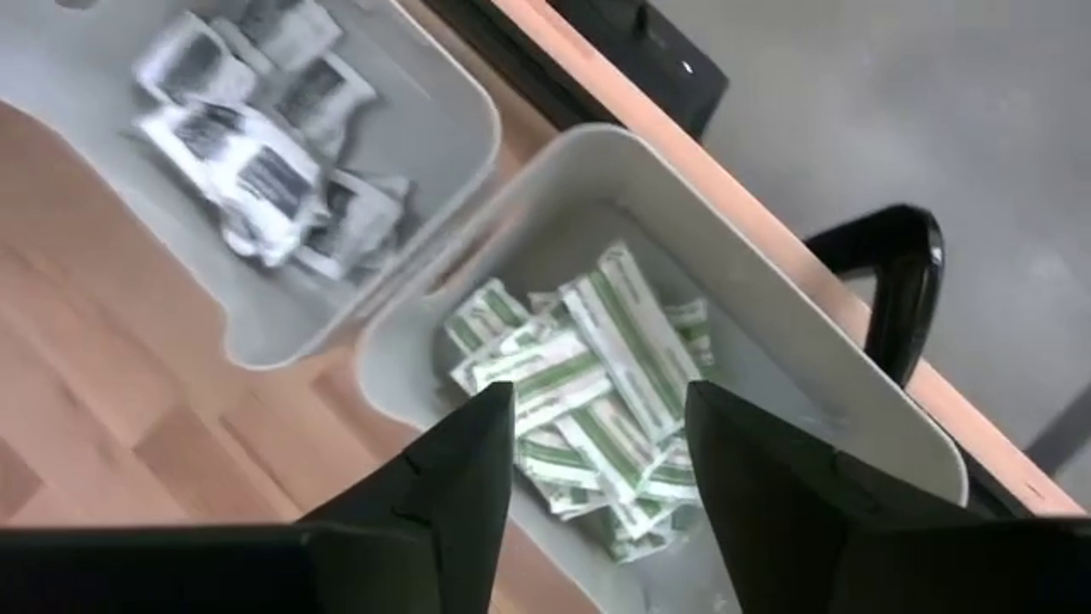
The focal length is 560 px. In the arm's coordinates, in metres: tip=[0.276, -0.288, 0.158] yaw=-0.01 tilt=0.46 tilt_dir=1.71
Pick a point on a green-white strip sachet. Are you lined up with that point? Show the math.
Green-white strip sachet: at (554, 372)
Where the gripper would land: (604, 376)
Error right in the image: about -0.021 m
Error up in the image: about 0.002 m
Image right, in the arm's axes = (cos(yaw), sin(yaw)) = (cos(-0.01), sin(-0.01)) = (1.000, -0.010)
Image up, in the arm's axes = (-sin(yaw), cos(yaw)) = (0.010, 1.000)
Move = error right * image right + error up * image up = -0.021 * (1.000, -0.010) + 0.002 * (0.010, 1.000) = (-0.021, 0.002) m
Goal = tip + move = (0.276, -0.288) + (-0.021, 0.002) = (0.255, -0.286) m
Distance to move = sqrt((-0.021)^2 + 0.002^2) = 0.021 m
Lined up (within 0.02 m)? 0.021 >= 0.02, so no
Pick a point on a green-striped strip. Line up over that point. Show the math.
Green-striped strip: at (641, 350)
Where the gripper would land: (604, 376)
Error right in the image: about 0.016 m
Error up in the image: about 0.011 m
Image right, in the arm's axes = (cos(yaw), sin(yaw)) = (cos(-0.01), sin(-0.01)) = (1.000, -0.010)
Image up, in the arm's axes = (-sin(yaw), cos(yaw)) = (0.010, 1.000)
Move = error right * image right + error up * image up = 0.016 * (1.000, -0.010) + 0.011 * (0.010, 1.000) = (0.016, 0.011) m
Goal = tip + move = (0.276, -0.288) + (0.016, 0.011) = (0.292, -0.277) m
Distance to move = sqrt(0.016^2 + 0.011^2) = 0.019 m
Lined up to begin with (within 0.02 m)? 0.019 < 0.02, so yes
